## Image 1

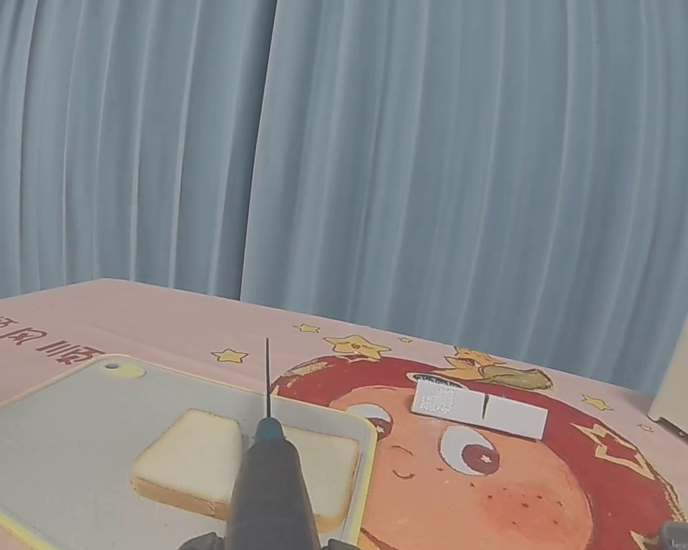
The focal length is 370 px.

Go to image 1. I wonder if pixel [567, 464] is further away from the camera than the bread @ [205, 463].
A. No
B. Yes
B.
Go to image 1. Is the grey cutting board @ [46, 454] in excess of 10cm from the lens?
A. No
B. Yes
B.
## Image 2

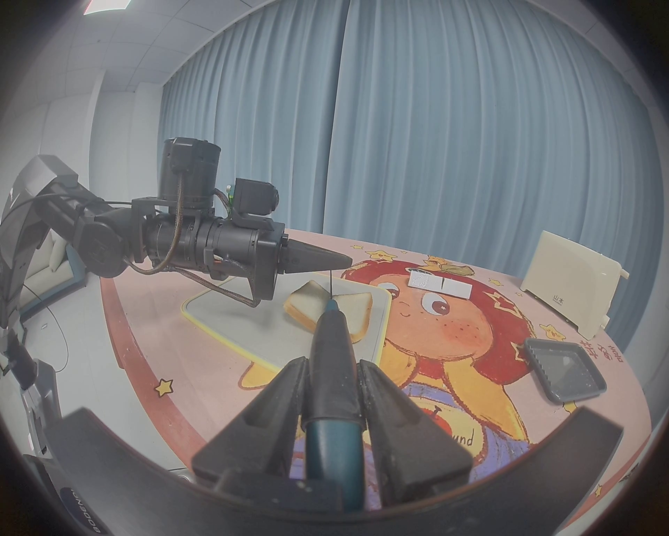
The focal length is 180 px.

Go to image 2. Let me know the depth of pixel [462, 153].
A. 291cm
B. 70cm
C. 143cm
B.
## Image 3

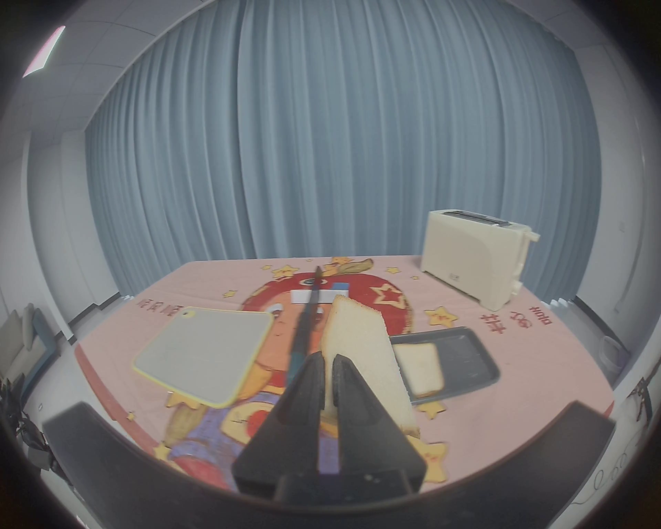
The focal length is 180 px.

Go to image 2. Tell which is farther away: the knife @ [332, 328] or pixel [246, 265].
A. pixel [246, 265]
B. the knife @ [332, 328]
A.
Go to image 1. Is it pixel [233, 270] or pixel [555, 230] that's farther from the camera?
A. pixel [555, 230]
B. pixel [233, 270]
B.
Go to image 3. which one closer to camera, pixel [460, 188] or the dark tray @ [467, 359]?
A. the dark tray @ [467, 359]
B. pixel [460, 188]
A.
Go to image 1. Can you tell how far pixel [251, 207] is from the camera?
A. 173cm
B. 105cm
B.
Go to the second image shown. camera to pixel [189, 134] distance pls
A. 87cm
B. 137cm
B.
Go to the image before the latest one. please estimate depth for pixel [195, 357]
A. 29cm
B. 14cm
B.
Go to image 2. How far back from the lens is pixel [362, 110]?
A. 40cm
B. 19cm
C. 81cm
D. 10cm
C.
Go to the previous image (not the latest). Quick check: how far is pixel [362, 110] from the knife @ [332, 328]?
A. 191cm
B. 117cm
B.
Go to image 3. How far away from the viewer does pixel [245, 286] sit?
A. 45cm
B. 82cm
A.
